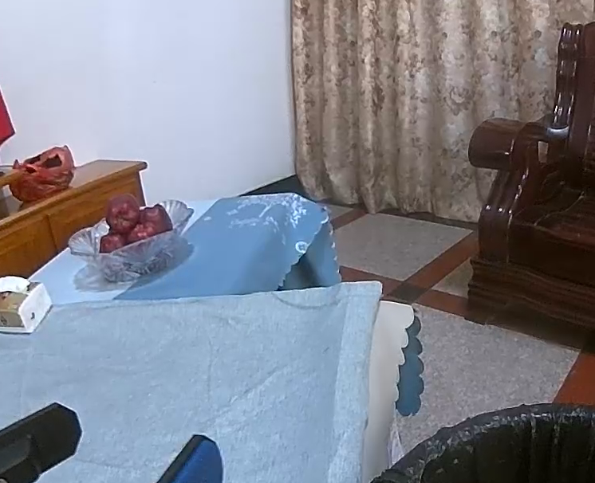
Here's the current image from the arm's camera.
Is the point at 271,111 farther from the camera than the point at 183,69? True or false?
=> true
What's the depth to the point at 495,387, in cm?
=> 117 centimetres.
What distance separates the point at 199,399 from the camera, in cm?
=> Around 54 centimetres.
